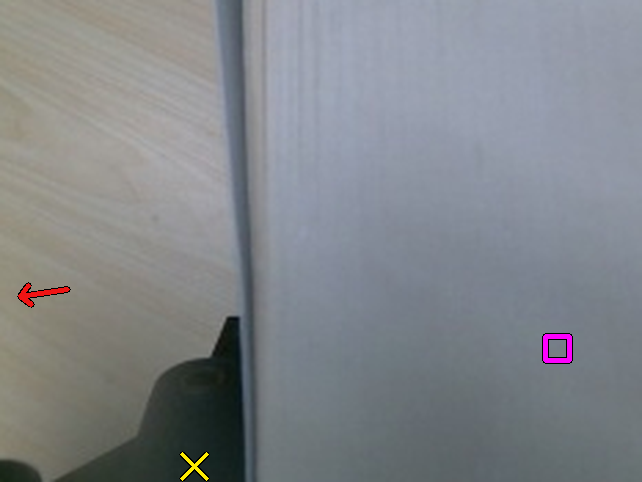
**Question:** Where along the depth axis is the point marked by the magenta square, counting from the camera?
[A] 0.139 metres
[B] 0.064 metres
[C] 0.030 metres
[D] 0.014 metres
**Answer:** B

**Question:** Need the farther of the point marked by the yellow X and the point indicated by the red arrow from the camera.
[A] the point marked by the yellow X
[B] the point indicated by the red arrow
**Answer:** B

